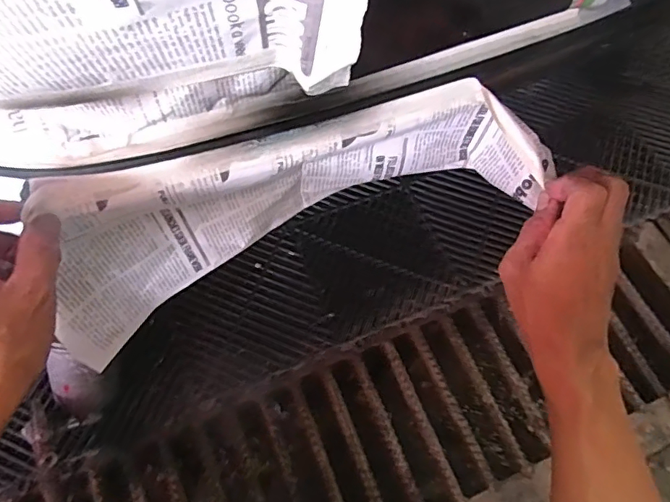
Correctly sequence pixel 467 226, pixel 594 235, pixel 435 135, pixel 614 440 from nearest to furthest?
pixel 614 440 → pixel 594 235 → pixel 435 135 → pixel 467 226

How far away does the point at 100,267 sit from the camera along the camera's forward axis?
41.8 cm

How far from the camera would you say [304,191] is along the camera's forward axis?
0.507m

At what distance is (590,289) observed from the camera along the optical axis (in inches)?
14.46

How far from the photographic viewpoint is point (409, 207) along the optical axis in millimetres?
787

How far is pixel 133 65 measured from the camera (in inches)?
10.51

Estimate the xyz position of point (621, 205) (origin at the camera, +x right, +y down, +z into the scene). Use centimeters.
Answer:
(21.4, -3.4, 37.6)

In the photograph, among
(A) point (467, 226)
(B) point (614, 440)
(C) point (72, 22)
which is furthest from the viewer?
(A) point (467, 226)

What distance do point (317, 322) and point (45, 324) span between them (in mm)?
419

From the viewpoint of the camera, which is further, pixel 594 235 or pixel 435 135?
pixel 435 135

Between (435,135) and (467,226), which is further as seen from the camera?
(467,226)

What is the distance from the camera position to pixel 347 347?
0.683 m

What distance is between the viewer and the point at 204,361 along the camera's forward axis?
2.202 ft

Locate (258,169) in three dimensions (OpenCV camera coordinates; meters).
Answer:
(-0.060, -0.064, 0.394)

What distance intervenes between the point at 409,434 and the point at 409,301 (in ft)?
0.704

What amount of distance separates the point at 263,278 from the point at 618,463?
1.628 feet

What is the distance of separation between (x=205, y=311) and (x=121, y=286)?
0.838 feet

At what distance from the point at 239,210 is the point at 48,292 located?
0.190 m

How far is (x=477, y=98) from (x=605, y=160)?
536 millimetres

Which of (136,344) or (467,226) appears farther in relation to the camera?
(467,226)

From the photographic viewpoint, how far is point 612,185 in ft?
1.225

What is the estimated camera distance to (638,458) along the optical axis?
0.330m

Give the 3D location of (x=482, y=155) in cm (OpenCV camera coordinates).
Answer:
(13.8, -9.0, 47.2)
